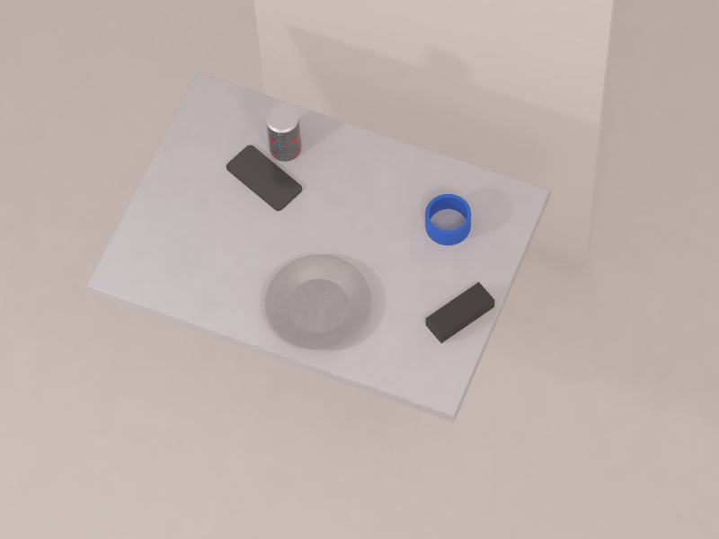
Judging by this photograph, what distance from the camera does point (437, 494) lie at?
5.515 meters

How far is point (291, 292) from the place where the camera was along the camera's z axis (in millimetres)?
4800

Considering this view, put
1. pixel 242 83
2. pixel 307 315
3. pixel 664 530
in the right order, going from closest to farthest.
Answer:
pixel 307 315 → pixel 664 530 → pixel 242 83

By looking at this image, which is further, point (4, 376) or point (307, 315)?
point (4, 376)

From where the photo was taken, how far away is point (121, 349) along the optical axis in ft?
18.732

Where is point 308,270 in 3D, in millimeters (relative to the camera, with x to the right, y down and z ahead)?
(-100, 3, 4815)

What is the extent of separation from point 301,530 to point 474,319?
946 mm

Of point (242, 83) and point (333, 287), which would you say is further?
point (242, 83)

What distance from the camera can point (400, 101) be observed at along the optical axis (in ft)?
17.850

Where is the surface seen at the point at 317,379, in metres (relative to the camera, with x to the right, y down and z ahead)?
(-0.097, 0.256, 5.659)

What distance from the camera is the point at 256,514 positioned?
550.5 centimetres

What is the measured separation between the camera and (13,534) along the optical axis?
5499 mm

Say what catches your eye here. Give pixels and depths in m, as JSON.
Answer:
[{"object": "phone", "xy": [264, 178], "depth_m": 4.920}]

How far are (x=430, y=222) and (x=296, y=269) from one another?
282 mm

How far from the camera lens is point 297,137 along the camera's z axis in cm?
489.2

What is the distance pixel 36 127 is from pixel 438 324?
165.6 centimetres

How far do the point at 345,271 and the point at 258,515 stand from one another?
911 mm

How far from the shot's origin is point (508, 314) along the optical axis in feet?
18.775
